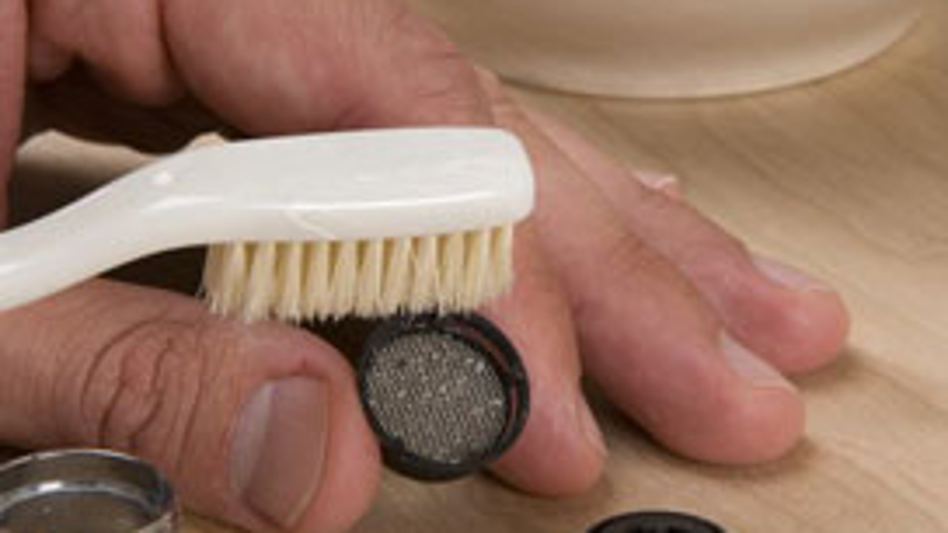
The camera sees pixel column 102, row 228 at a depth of 44.7 cm.
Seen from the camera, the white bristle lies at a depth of 46.5 cm.
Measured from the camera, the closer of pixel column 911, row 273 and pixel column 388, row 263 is pixel column 388, row 263.
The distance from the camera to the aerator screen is 46.9 cm.
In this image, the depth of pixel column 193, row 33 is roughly 50.8 cm.
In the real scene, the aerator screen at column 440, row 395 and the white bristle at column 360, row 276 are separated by 1.7 cm, point to point.
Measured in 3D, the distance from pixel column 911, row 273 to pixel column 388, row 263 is 9.8 cm.
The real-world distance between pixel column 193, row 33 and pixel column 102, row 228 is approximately 6.6 cm.
